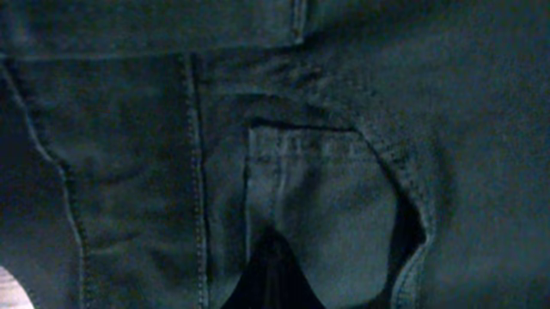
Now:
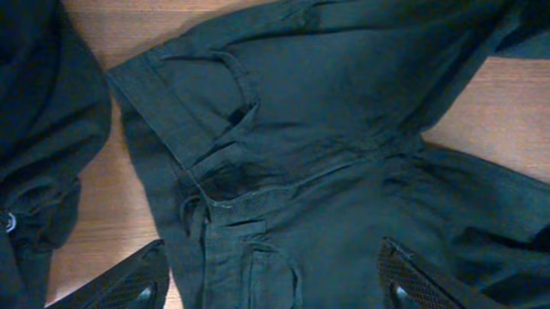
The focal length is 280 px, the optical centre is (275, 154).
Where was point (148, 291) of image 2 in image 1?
on the gripper
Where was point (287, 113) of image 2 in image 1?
out of view
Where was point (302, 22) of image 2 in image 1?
out of view
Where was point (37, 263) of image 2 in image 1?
out of view
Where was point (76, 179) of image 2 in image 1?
out of view
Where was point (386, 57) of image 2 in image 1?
out of view
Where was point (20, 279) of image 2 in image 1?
out of view
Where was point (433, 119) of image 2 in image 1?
out of view
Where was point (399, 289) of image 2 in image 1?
on the gripper
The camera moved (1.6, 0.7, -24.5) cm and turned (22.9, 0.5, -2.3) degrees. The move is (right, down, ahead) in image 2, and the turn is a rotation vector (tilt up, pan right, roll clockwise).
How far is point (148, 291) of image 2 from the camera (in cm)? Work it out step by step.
Match in image 1: it moves with the camera, so can't triangulate
Estimated depth ≈ 8.2 cm
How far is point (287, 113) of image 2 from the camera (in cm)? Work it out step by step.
Match in image 1: out of view, so can't triangulate
Estimated depth ≈ 33.2 cm
